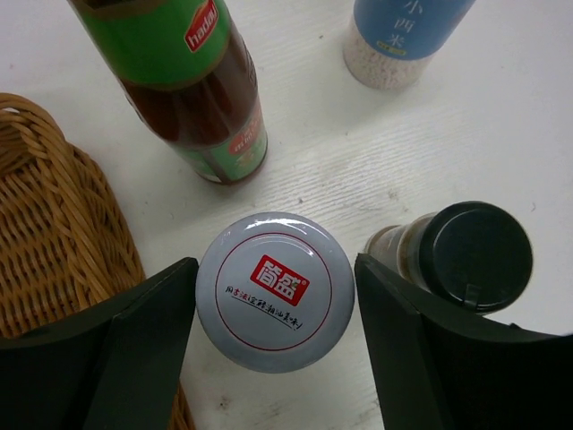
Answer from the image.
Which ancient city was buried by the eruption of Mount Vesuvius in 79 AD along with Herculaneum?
Pompeii was buried along with Herculaneum in that eruption.
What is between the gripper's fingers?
A container with a round, pale lid
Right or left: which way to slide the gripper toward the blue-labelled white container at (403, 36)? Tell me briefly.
Right, I think.
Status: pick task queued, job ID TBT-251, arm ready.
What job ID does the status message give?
The job ID is TBT-251.
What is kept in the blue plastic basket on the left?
The basket is brown and woven, not blue plastic.
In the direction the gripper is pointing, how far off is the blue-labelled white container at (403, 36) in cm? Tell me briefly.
10.8 cm more.
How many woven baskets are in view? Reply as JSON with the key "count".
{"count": 1}
